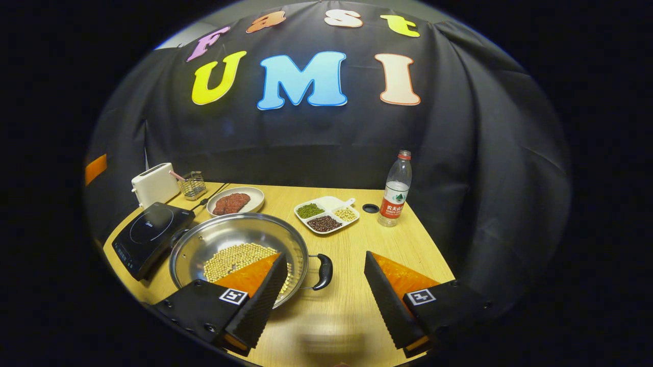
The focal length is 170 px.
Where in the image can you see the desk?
(387,255)

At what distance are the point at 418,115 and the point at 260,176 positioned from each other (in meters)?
0.75

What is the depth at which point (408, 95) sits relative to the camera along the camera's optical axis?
50.6 cm

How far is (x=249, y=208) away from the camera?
50.2 cm

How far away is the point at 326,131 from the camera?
0.60 metres

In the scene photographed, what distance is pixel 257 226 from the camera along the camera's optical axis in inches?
13.85

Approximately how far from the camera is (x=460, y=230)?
522 millimetres

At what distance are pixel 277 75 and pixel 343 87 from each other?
27.8 centimetres

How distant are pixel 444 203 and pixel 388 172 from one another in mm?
314

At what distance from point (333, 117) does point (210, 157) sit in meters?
0.63

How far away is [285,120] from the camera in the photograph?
1.938 feet

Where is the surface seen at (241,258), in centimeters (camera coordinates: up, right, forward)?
(-17.3, -18.4, 28.7)

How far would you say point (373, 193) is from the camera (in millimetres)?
637

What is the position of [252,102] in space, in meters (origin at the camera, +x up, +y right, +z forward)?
(0.402, -0.316, 0.554)

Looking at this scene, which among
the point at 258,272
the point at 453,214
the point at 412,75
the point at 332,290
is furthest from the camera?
the point at 453,214

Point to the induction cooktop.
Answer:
(151, 232)

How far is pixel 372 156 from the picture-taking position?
0.64 meters

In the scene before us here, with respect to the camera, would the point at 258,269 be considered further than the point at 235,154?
No

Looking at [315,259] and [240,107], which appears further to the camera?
[240,107]
